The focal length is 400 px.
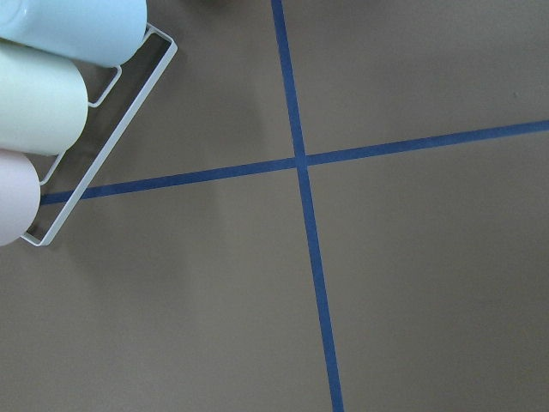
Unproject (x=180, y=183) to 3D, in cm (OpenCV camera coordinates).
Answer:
(-8.9, -2.4, 37.5)

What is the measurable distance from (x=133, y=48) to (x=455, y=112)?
0.28m

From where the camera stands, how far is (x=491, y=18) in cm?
37.2

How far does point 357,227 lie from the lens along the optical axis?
1.215ft

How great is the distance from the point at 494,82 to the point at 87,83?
0.38 m

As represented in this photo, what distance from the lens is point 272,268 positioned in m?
0.37

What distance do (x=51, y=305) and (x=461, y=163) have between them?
1.331 feet

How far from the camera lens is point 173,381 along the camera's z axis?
0.37m

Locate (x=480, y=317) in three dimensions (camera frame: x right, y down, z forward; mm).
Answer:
(189, 100, 366)

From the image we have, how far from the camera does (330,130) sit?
14.69 inches

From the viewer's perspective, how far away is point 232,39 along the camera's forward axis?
0.38 m

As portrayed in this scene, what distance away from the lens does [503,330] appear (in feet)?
1.20

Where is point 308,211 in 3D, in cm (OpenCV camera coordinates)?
(3.1, 0.3, 37.2)

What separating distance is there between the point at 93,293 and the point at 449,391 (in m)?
0.34

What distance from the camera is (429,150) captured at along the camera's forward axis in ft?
1.22

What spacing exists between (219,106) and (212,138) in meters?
0.03

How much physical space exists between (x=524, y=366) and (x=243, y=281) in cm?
27.0

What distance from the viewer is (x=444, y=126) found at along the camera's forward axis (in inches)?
14.61
